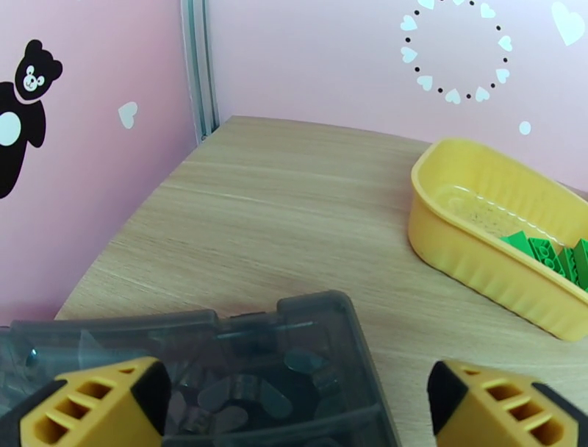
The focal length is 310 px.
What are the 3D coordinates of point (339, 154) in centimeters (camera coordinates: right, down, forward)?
(5.4, -9.5, 37.9)

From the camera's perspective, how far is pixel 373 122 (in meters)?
0.425

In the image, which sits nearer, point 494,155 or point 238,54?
point 494,155

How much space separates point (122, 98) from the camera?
30.2 centimetres

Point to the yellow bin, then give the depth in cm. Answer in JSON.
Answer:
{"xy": [471, 258], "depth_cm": 20.1}

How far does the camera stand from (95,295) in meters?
0.218

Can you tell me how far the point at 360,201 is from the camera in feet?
1.006

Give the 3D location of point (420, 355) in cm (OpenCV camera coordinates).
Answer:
(8.4, 8.5, 18.5)

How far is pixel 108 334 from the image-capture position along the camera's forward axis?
0.132 m

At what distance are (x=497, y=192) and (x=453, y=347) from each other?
0.651ft

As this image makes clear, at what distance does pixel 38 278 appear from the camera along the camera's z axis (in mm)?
225

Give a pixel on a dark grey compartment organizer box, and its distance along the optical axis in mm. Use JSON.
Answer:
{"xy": [220, 345], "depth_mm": 134}

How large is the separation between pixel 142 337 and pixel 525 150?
0.521m

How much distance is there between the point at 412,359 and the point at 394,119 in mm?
342

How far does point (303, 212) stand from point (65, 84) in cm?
28.7

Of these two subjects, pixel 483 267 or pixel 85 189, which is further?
pixel 85 189

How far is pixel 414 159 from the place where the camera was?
374mm

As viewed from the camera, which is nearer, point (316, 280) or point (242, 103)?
point (316, 280)

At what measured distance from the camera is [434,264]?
9.27 inches
